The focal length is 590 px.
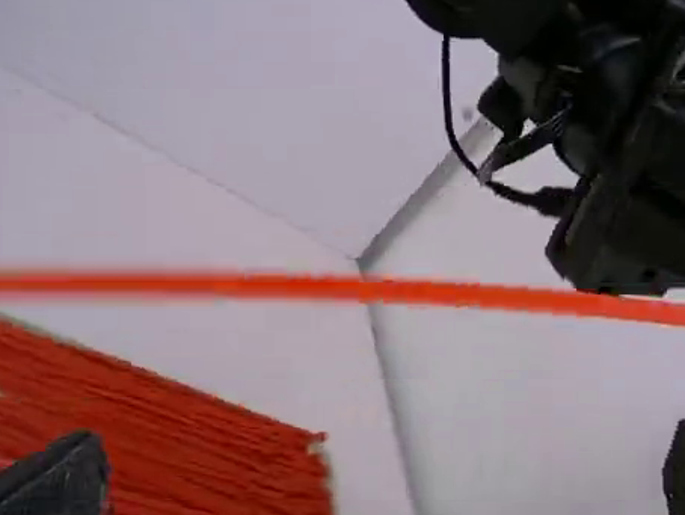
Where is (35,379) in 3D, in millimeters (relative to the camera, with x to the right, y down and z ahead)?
(-227, 91, 456)

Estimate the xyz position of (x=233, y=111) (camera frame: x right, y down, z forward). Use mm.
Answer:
(-149, -201, 819)

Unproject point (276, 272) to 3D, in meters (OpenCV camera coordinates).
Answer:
(-0.087, 0.020, 0.807)

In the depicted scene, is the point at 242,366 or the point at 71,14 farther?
the point at 71,14

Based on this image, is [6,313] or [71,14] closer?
[6,313]

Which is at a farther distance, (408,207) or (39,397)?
(408,207)

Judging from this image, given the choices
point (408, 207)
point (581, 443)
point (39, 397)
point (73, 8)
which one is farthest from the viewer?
point (408, 207)

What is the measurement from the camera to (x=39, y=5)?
0.713 metres

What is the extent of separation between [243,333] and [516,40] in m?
0.507

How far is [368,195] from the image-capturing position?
3.039 feet

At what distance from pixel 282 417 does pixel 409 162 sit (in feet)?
1.495

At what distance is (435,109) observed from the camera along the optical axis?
2.802 ft

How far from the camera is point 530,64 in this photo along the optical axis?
241 millimetres

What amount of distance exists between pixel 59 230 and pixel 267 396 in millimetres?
263

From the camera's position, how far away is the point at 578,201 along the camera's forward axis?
204 mm

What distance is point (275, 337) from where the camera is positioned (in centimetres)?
69.9

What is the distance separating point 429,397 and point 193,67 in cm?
51.9

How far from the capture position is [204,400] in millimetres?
542

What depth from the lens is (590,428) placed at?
1.752 ft

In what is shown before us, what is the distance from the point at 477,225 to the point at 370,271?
0.738 feet

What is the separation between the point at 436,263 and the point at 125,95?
0.478 m

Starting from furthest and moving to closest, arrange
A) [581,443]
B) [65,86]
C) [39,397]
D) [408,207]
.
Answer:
1. [408,207]
2. [65,86]
3. [581,443]
4. [39,397]

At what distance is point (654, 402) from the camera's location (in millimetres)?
499
